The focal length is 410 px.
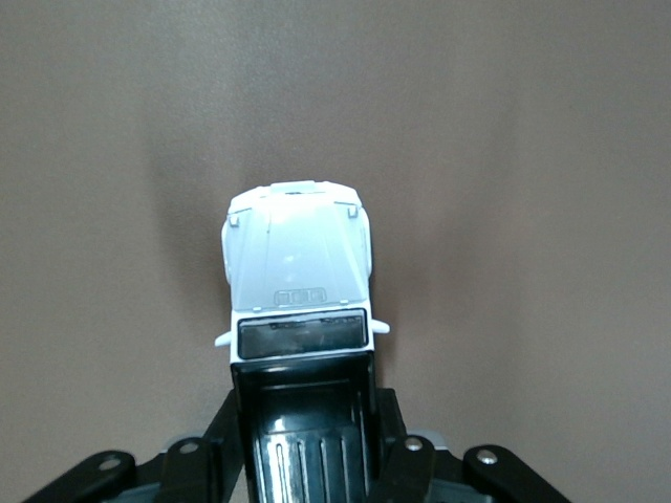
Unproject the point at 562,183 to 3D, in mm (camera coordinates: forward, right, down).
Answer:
(165, 91, -29)

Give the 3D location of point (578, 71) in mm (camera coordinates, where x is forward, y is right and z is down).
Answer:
(157, 94, -72)

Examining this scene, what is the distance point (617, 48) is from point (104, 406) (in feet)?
0.818

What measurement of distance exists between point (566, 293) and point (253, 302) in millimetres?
132

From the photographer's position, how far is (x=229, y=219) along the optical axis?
0.433 feet

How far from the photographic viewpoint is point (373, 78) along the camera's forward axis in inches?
5.99

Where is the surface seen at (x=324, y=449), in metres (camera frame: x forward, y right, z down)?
(0.126, -0.004, 0.060)

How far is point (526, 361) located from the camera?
6.95 inches

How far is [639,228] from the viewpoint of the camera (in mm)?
170

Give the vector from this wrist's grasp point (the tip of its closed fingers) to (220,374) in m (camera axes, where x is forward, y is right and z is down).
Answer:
(0.002, -0.038, -0.013)

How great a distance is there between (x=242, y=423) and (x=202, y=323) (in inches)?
2.03

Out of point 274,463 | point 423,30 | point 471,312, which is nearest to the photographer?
point 274,463

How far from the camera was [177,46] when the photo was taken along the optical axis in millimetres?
145

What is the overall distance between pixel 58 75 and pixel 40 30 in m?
0.015

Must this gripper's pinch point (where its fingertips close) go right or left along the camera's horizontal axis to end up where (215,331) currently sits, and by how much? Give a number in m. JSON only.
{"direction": "left", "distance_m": 0.039}

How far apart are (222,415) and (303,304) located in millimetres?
48

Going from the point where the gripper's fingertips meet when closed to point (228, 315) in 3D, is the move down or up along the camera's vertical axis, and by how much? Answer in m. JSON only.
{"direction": "up", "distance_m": 0.038}

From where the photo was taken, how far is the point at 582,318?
0.575 ft

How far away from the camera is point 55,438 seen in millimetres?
166

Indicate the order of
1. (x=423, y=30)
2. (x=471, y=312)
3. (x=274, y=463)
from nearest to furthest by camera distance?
(x=274, y=463)
(x=423, y=30)
(x=471, y=312)

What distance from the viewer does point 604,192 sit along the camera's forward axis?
16.7 centimetres

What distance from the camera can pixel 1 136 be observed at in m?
0.145

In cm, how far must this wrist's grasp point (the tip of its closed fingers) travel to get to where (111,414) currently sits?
8.3

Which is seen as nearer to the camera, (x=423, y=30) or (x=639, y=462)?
(x=423, y=30)

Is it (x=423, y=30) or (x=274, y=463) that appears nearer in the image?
(x=274, y=463)

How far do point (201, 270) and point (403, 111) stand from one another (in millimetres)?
99
